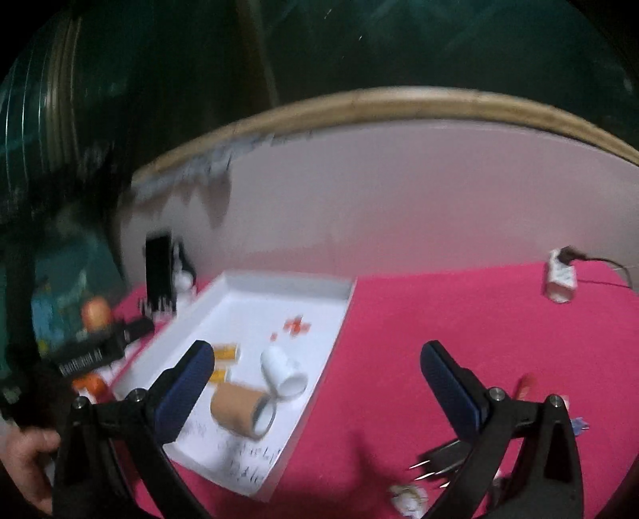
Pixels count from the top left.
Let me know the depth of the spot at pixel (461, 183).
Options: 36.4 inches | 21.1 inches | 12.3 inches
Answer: 12.3 inches
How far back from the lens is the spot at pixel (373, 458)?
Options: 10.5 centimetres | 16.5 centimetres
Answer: 16.5 centimetres
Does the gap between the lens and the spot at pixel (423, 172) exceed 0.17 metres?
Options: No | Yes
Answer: Yes
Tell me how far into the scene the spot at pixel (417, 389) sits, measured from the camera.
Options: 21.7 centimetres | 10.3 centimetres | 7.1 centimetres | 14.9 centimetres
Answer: 21.7 centimetres
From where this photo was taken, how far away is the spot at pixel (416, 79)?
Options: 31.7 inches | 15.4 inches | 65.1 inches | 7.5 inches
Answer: 15.4 inches
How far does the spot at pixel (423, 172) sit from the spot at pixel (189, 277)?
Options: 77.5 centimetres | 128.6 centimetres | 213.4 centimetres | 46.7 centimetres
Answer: 46.7 centimetres
